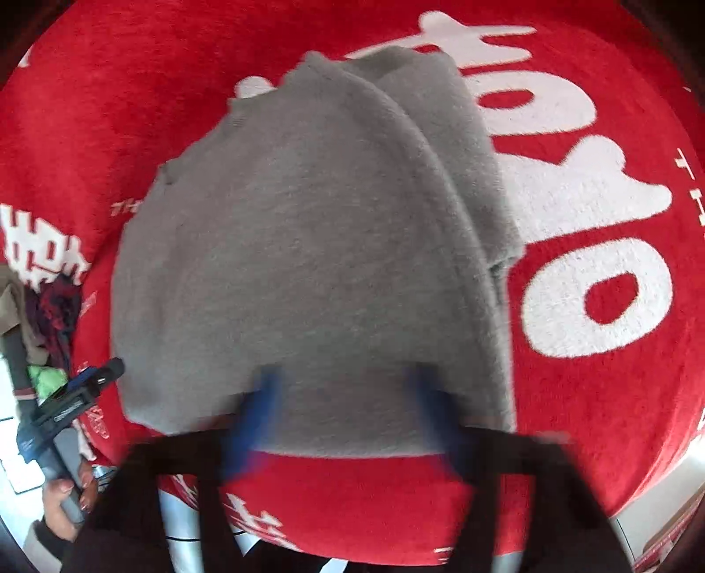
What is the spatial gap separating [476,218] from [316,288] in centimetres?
9.2

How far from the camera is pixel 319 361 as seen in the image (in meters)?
0.138

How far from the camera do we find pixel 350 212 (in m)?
0.143

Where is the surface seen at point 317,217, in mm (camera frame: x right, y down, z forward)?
(-18, -47, 150)

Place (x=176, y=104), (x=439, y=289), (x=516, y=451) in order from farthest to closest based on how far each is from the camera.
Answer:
(x=176, y=104), (x=439, y=289), (x=516, y=451)

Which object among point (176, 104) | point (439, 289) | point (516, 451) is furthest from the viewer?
point (176, 104)

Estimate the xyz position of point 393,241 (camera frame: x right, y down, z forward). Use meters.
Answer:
(0.022, -0.029, 0.131)

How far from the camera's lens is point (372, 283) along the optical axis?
0.438 feet

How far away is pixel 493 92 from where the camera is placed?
13.8cm

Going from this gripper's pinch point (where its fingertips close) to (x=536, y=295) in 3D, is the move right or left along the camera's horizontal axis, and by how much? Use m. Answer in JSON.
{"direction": "right", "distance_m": 0.114}

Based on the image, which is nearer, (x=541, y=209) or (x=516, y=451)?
(x=516, y=451)

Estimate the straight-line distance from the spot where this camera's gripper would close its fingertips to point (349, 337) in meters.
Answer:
0.018

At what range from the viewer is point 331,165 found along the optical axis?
150 millimetres

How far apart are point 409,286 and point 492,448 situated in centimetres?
8.3

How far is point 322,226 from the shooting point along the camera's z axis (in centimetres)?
14.8

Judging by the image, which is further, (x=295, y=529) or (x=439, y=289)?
(x=295, y=529)

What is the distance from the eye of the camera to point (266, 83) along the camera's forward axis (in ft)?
0.703

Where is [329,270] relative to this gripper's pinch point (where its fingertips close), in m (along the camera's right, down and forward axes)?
(-0.011, -0.052, 0.014)

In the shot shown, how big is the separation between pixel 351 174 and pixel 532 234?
0.117 m

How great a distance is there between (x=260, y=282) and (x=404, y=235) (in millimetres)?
89

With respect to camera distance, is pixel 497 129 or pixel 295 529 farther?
pixel 295 529

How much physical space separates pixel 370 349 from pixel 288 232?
3.28 inches

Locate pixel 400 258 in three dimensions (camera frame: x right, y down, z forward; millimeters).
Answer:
(25, -20, 128)

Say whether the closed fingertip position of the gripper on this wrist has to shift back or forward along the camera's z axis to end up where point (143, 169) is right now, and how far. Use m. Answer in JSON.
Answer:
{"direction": "forward", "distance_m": 0.135}

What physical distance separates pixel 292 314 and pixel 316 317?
0.015 meters

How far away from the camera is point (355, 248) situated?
0.139m

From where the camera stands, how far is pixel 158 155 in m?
0.257
